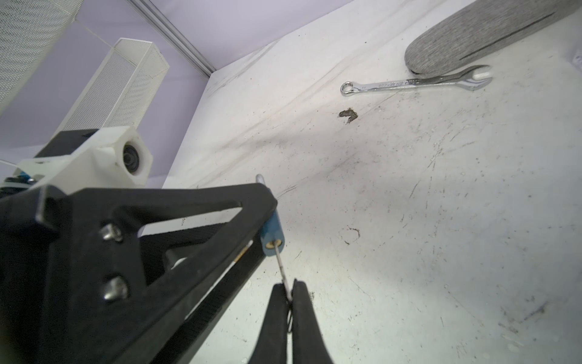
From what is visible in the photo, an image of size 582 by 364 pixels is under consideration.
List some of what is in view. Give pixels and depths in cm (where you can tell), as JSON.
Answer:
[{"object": "thin metal key", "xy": [280, 264]}, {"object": "padlock", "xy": [272, 233], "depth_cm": 10.1}]

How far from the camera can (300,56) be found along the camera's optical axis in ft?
1.461

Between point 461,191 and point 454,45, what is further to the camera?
point 454,45

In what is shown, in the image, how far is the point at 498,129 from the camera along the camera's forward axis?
0.666 feet

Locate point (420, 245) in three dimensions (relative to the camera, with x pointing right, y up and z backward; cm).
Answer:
(13.1, -6.4, -20.1)

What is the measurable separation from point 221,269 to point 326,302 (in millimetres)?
191

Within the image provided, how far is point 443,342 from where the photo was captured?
16.8 centimetres

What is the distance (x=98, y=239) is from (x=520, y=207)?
0.928 feet

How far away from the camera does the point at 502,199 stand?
7.14 inches

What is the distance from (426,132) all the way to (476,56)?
0.315 ft

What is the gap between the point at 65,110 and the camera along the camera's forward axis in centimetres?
45.0

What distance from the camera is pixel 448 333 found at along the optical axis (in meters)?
0.168

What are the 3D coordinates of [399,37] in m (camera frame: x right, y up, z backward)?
(0.173, 0.202, -0.317)

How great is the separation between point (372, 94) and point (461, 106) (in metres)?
0.109

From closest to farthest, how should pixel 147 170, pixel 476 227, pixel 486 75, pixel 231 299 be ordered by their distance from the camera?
pixel 231 299 < pixel 147 170 < pixel 476 227 < pixel 486 75

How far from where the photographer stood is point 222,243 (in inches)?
3.18

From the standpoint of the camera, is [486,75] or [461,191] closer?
[461,191]

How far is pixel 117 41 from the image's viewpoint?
531 millimetres
